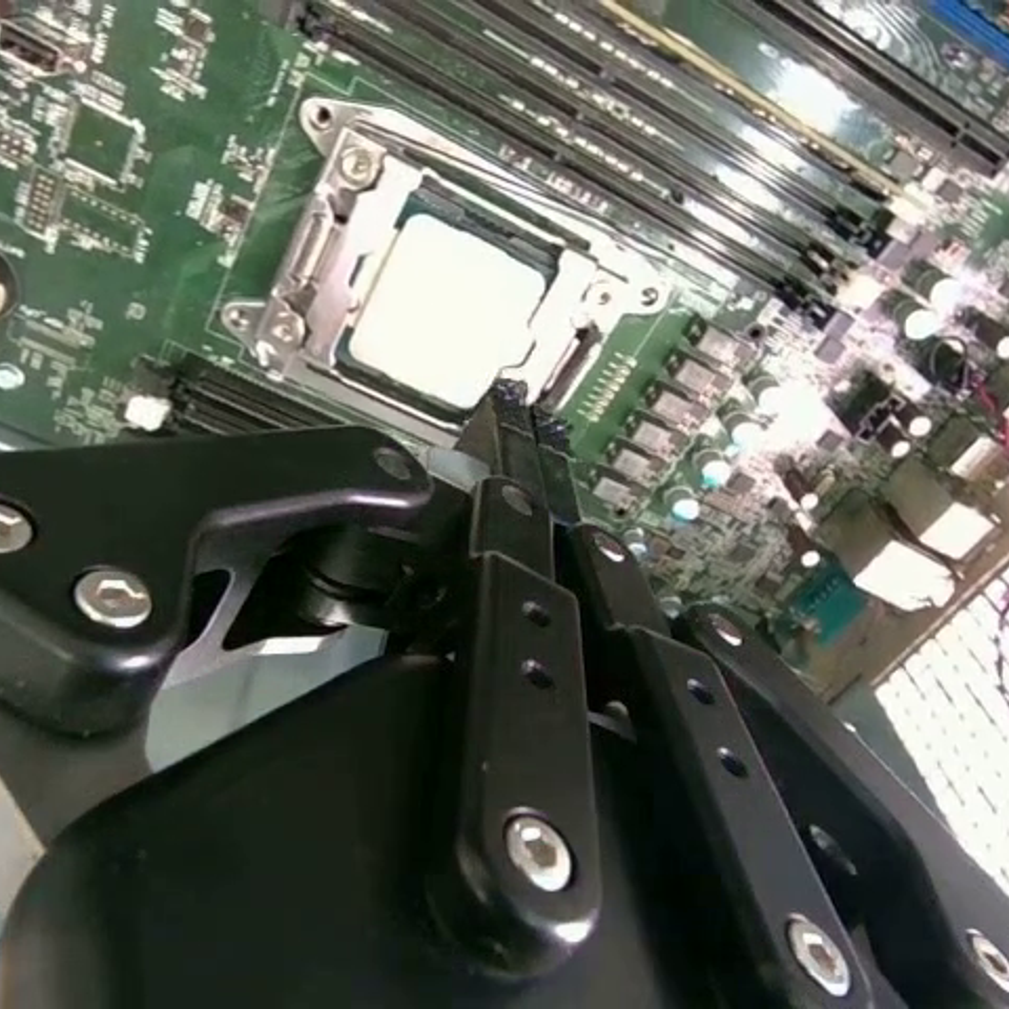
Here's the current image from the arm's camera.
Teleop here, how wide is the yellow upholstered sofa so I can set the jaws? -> I don't see the yellow upholstered sofa anywhere in the frame.
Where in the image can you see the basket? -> I don't see any basket in this image.
Measure the width of the cpu from the image. -> 0.043 metres
